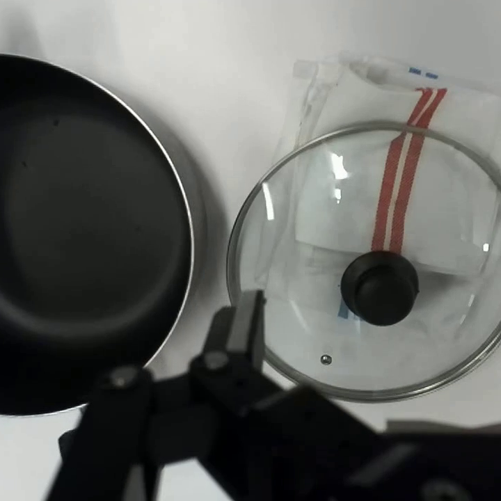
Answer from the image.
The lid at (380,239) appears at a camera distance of 42 cm.
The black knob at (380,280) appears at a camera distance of 40 cm.
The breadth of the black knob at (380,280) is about 6 cm.
